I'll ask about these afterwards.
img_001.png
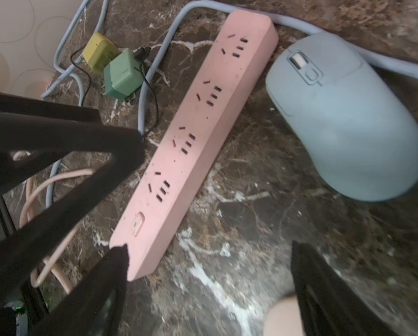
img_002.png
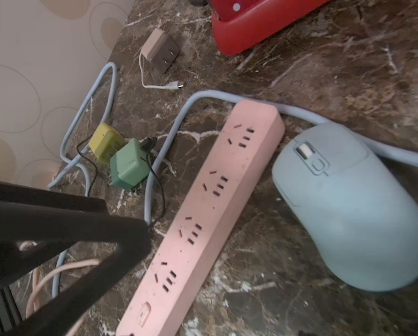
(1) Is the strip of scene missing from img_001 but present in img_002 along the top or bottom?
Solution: top
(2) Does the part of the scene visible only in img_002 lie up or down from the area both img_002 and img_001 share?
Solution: up
